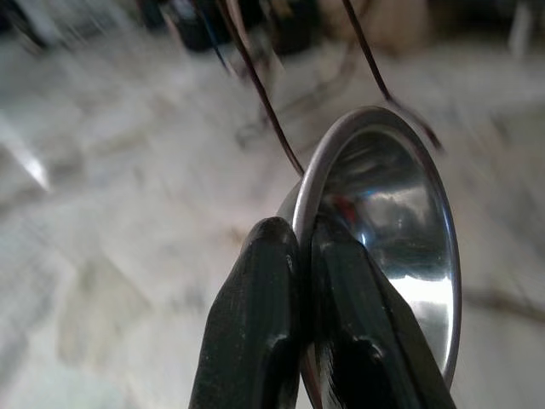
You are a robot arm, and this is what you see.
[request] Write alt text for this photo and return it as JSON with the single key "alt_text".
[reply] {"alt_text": "Dark gripper fingers pinching the rim of a shiny metal bowl above a pale, blurred floor"}
[request] What's the length of the vector from the surface at (61, 373) to the small round shiny steel bowl at (388, 231)? (Unit: millimetres)
[reply] That's roughly 989 mm.
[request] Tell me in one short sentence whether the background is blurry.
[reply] Yes, the background is blurry.
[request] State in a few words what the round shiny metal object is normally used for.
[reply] Holding food or liquids
